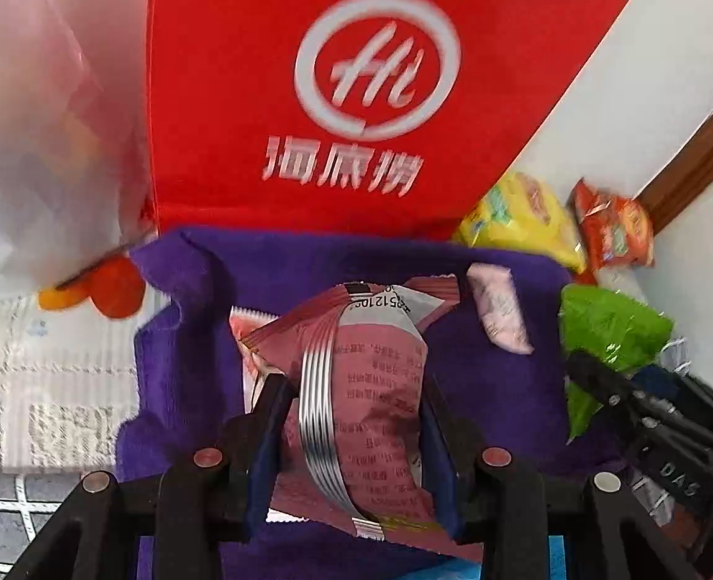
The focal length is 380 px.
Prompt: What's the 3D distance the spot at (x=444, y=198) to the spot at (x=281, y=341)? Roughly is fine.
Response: 17 cm

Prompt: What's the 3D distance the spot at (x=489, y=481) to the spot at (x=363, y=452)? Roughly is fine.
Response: 3 cm

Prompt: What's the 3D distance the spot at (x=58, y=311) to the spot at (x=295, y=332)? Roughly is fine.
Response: 19 cm

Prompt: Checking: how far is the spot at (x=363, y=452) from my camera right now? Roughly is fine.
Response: 9 cm

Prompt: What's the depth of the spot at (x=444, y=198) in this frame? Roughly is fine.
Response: 25 cm

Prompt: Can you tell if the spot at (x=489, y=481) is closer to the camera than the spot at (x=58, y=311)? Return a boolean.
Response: true

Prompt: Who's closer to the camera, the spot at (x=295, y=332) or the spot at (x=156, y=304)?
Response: the spot at (x=295, y=332)

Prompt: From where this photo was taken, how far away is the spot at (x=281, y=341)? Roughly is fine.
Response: 13 cm

